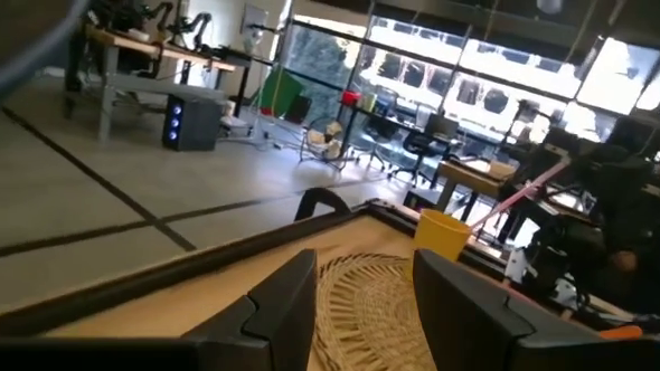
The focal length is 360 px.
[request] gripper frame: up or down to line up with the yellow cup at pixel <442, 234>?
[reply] Down.
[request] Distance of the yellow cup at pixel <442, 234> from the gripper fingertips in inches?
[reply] 17.2 inches.
